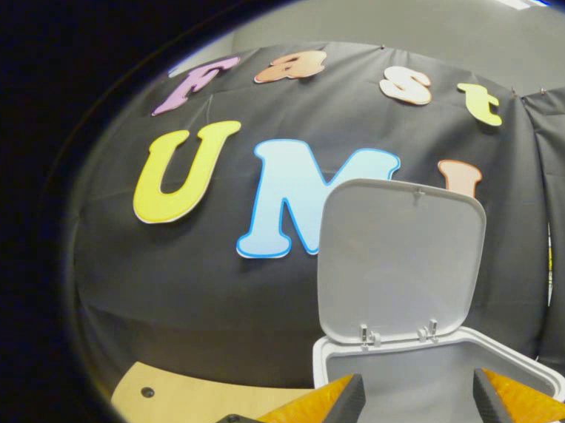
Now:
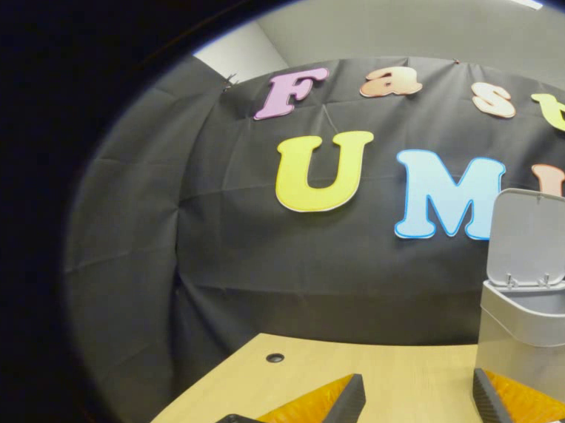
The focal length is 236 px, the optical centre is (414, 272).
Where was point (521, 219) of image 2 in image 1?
[384, 226]
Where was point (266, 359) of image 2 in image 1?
[141, 392]
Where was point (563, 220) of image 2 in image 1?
[462, 228]
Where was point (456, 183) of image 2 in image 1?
[327, 181]
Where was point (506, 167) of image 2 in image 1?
[401, 162]
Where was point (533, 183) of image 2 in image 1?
[437, 182]
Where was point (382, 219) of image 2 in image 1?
[231, 232]
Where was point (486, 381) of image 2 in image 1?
on the gripper
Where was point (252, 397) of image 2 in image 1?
out of view
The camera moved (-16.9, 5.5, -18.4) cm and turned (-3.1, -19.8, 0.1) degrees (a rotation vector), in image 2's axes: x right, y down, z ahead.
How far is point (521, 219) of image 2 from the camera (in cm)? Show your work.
In image 1: (384, 226)
Lens distortion: too large to triangulate
Depth by eye ~ 45.1 cm
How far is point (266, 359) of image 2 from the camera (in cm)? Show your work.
In image 1: (141, 392)
Lens distortion: too large to triangulate
Depth by eye ~ 59.7 cm
